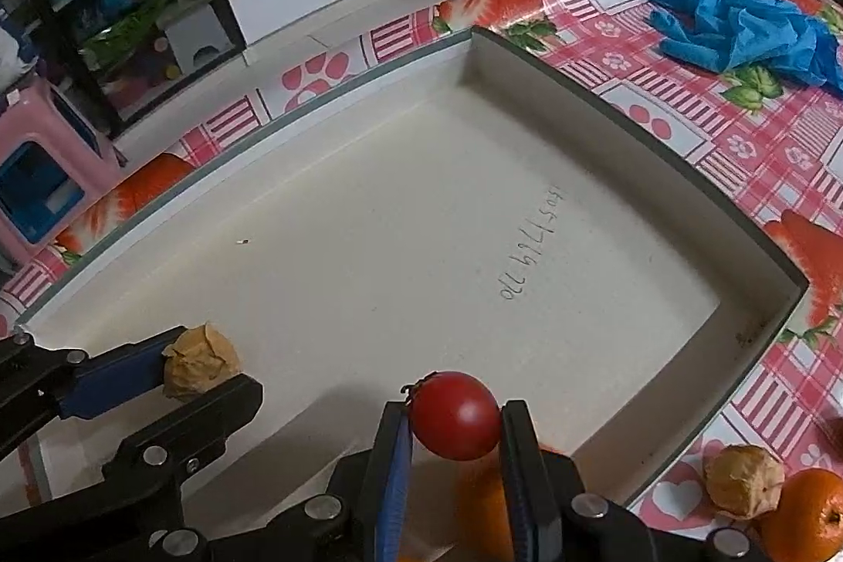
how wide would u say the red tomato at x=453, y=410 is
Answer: 0.022 m.
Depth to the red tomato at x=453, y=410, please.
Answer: 0.108 m.
